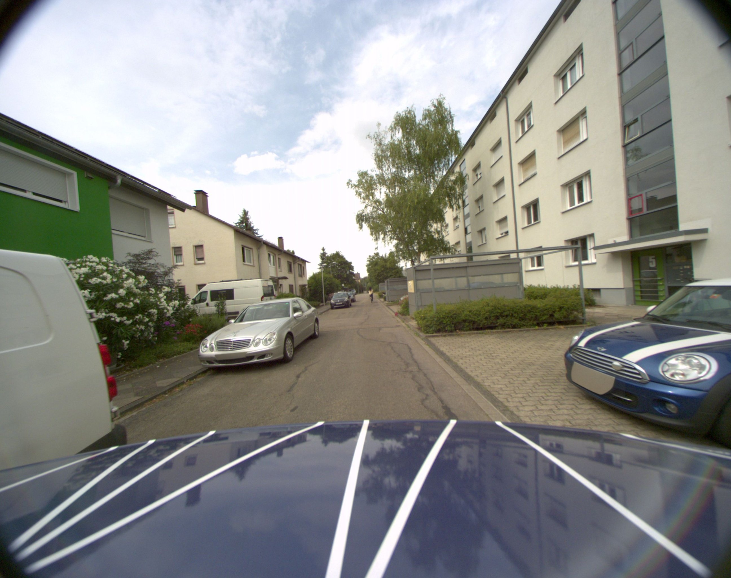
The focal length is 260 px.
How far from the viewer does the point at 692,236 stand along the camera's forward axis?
7.62 meters

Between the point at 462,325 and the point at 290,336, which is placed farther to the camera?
the point at 462,325

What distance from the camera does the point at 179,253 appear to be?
59.3ft

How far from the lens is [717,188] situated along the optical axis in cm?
731

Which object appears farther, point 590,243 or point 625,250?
point 590,243

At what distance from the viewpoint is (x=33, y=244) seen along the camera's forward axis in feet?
21.5

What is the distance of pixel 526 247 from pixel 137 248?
20.0 meters

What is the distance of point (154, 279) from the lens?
23.7ft

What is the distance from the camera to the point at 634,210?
993cm

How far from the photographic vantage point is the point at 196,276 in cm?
1801

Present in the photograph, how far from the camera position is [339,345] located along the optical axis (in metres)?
7.72

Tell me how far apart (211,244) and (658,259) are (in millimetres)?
23202

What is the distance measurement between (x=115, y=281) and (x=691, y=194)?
51.7ft

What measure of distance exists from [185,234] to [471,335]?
19.6 metres

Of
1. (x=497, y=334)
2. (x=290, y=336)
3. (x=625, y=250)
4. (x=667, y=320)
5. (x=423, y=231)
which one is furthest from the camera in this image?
(x=423, y=231)

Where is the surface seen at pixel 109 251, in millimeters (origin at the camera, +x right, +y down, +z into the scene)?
(-8450, -1322, 8414)

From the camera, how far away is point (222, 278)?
59.1 ft

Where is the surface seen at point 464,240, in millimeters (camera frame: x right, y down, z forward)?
(9995, -5234, 26431)

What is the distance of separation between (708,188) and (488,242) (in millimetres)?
13832

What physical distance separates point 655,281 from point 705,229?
2273 mm

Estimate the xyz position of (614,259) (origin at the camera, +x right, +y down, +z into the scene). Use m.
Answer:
(10.14, -1.33, 10.50)

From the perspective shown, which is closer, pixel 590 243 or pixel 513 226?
pixel 590 243

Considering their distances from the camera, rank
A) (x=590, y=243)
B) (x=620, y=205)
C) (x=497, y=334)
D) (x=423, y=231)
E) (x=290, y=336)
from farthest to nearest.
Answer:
(x=423, y=231) → (x=590, y=243) → (x=620, y=205) → (x=497, y=334) → (x=290, y=336)
